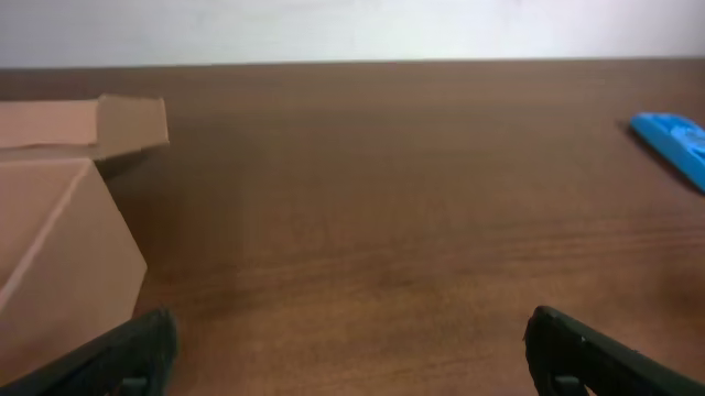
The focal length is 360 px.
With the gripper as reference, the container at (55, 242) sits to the left.
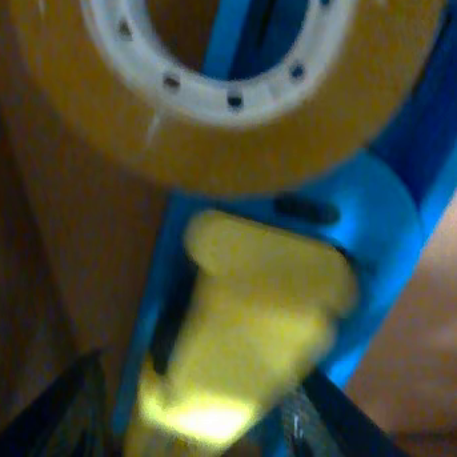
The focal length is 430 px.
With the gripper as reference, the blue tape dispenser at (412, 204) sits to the right.
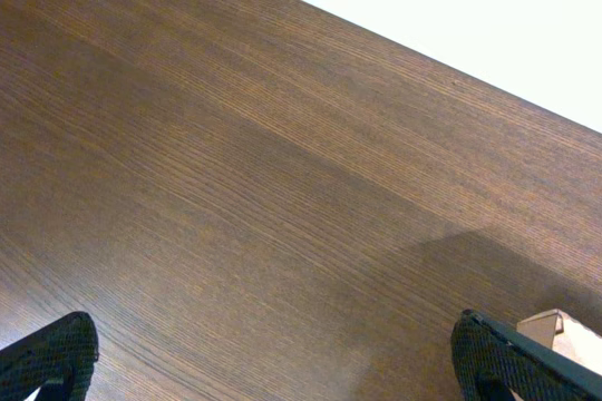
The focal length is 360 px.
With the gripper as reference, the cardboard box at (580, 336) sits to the right.
